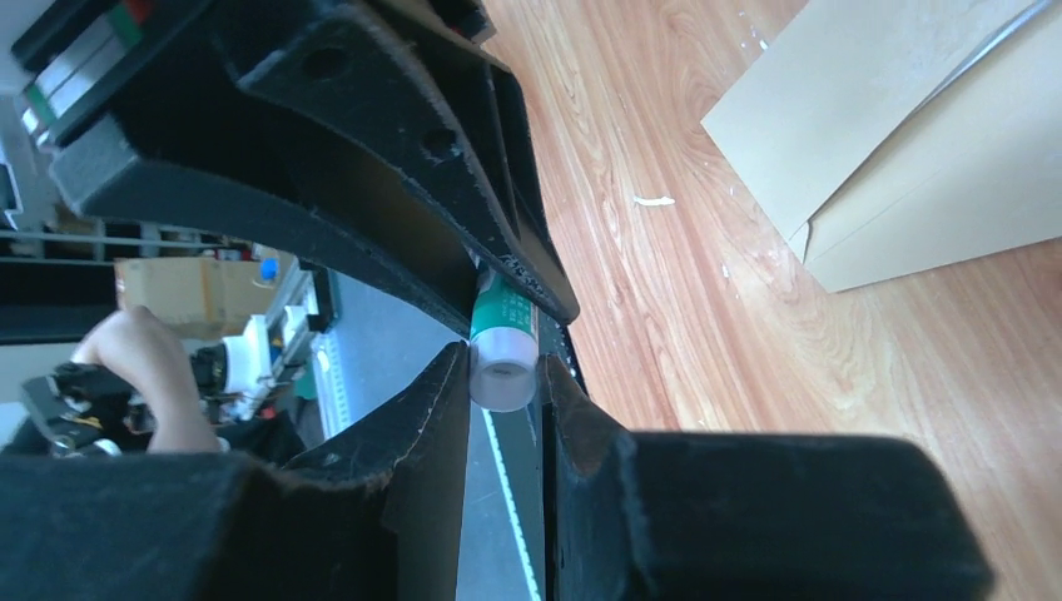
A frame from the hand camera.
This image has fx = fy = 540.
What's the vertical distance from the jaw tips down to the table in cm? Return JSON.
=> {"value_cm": 19.5}
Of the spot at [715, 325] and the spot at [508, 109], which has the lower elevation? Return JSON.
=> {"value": "spot at [715, 325]"}
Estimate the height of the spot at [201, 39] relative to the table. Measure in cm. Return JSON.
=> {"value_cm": 27.2}
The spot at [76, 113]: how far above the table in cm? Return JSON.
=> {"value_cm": 28.7}
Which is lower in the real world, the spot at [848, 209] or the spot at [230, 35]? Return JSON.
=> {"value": "spot at [848, 209]"}
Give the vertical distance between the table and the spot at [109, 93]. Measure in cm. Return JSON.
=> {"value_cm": 28.3}
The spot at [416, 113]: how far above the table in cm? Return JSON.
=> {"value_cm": 23.5}
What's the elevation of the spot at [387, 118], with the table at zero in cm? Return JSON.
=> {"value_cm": 24.1}
